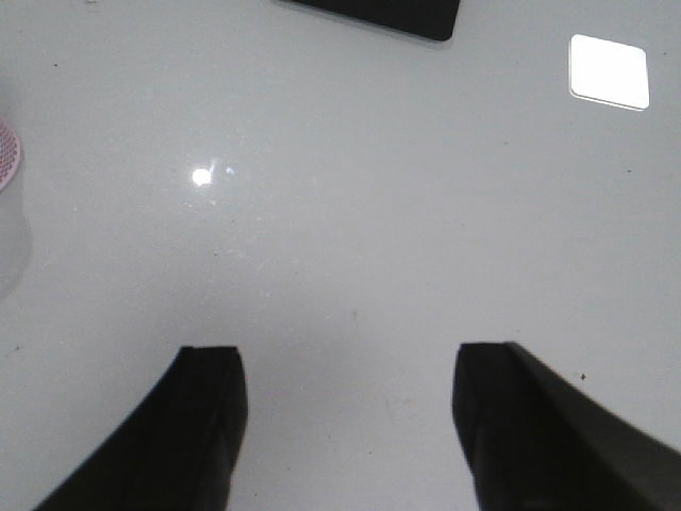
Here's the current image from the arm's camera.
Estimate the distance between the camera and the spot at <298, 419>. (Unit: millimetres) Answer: 308 mm
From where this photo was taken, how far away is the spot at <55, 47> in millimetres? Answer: 406 mm
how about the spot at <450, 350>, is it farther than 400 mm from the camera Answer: no
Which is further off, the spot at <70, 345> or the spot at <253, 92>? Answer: the spot at <253, 92>
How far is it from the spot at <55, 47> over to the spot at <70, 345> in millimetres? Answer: 238 mm
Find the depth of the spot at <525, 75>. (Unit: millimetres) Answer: 445 mm
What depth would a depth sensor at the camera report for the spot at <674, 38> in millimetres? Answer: 484 mm
